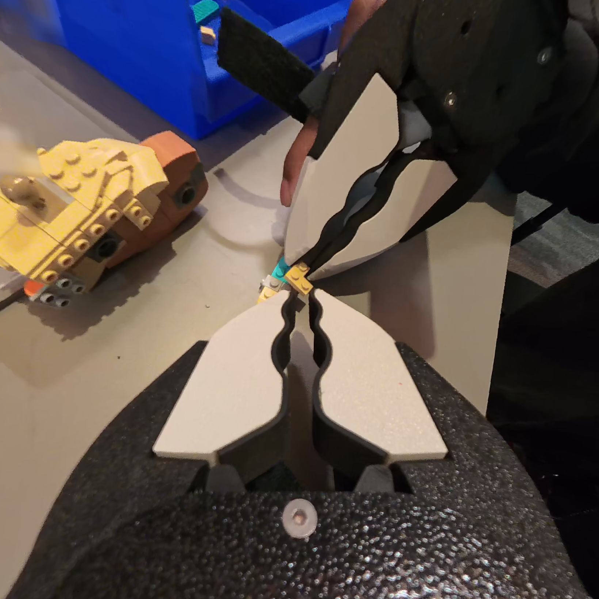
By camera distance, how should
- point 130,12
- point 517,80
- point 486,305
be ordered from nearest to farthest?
point 517,80, point 130,12, point 486,305

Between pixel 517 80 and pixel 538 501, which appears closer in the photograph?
pixel 538 501

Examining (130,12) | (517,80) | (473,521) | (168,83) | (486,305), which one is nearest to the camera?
(473,521)

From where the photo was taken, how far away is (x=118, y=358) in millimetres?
140

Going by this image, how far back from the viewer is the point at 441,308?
209 millimetres

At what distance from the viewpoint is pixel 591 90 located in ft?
0.73

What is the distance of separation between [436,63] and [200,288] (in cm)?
15.0

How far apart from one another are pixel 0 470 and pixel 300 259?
157 millimetres

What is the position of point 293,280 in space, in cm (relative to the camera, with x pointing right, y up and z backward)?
(-0.3, 1.0, -16.4)

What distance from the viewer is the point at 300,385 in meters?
0.16

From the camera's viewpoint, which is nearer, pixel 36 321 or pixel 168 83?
pixel 36 321

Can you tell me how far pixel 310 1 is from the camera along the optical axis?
0.28 m

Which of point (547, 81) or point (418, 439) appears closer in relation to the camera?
point (418, 439)

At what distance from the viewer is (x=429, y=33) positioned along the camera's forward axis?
0.397 ft

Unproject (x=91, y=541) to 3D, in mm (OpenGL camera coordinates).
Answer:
(-35, -41, -47)

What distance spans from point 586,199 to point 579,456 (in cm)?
24.3

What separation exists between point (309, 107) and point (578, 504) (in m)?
0.25

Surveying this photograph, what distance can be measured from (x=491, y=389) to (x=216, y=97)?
0.869 ft

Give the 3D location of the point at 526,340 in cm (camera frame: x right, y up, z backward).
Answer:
(17.7, -3.4, -22.4)

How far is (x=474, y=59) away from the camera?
0.13 m

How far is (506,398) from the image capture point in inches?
7.83

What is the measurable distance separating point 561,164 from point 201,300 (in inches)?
12.19

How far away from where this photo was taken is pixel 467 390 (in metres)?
0.18
